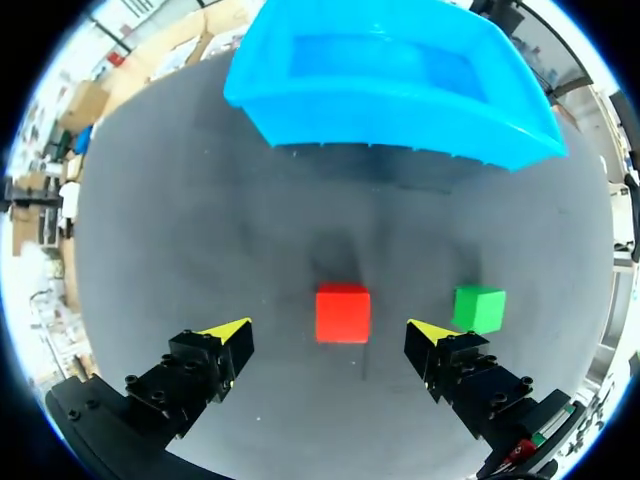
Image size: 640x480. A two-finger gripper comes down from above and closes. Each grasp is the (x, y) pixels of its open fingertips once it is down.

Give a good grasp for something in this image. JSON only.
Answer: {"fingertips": [[303, 306], [379, 306]]}

